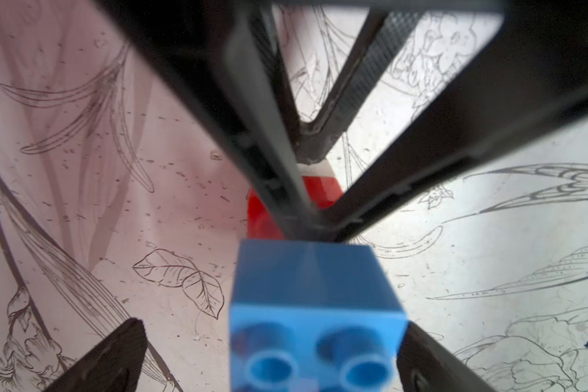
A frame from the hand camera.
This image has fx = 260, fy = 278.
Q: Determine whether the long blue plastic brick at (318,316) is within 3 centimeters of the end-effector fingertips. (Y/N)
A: N.
